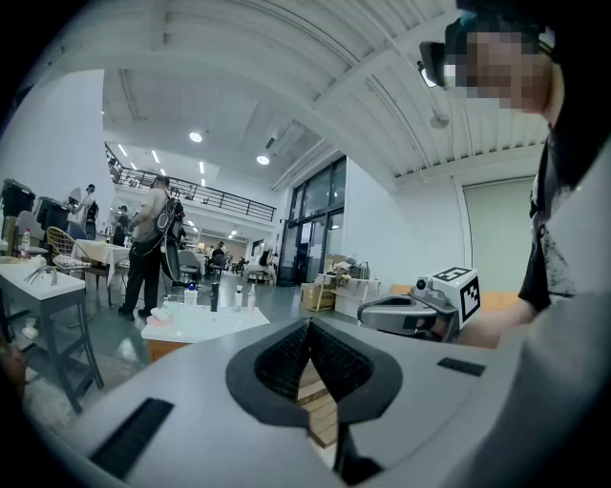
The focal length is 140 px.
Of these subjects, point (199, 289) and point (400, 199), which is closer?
point (400, 199)

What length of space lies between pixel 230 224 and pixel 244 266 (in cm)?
292.2

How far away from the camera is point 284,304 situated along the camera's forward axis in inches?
111.07

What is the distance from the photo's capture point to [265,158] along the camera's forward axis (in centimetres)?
517.7

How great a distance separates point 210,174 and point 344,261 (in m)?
7.743

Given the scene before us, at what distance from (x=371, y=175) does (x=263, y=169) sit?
585.2cm

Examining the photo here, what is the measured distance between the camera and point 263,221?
6.644 m

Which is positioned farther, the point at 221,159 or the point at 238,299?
the point at 221,159

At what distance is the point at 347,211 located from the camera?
3.220 metres

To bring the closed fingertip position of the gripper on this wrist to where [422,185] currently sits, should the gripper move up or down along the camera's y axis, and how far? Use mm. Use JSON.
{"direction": "up", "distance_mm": 1082}

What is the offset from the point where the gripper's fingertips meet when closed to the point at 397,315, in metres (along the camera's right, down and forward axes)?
(0.101, 0.030, 0.039)

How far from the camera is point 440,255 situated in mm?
1618

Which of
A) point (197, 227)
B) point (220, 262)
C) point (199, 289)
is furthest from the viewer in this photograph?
point (197, 227)

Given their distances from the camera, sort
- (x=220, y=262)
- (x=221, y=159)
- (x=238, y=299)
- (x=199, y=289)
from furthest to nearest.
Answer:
(x=221, y=159) > (x=220, y=262) > (x=199, y=289) > (x=238, y=299)

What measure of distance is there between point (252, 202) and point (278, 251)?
2.961 metres

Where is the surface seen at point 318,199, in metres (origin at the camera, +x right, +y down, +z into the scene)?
(0.384, -1.666, 4.905)

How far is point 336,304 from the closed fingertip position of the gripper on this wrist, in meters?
2.949

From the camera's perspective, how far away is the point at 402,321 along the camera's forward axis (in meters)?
0.145

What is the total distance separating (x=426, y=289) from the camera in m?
0.185

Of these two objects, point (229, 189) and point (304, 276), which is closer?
point (304, 276)

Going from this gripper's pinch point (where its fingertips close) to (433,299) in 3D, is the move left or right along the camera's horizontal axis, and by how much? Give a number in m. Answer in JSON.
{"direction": "right", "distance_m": 0.171}

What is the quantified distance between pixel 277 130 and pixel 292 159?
1.661 meters

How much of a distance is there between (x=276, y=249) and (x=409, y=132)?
5.402 m

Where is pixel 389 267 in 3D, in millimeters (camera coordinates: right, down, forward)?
(1393, 341, 2242)

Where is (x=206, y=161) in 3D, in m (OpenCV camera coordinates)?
(-4.634, -3.961, 5.301)

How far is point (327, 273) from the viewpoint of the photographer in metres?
2.607

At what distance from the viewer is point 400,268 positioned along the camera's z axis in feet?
6.850
